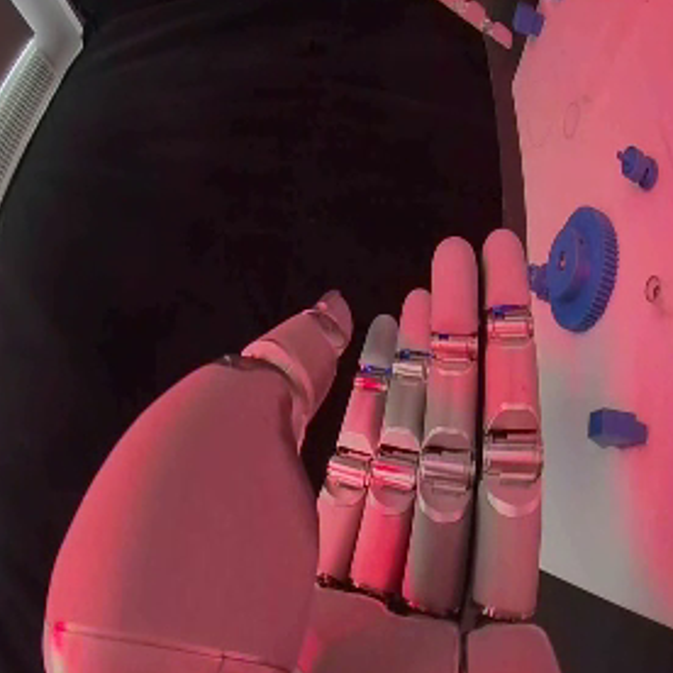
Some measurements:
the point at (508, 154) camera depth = 34 centimeters
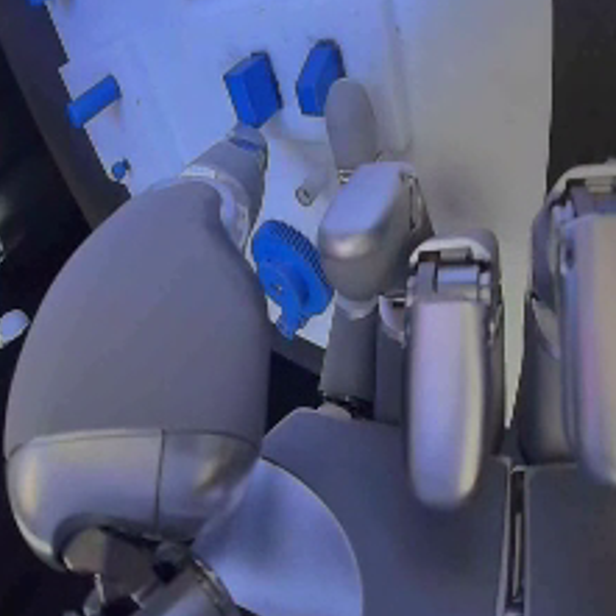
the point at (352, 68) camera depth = 13 centimeters
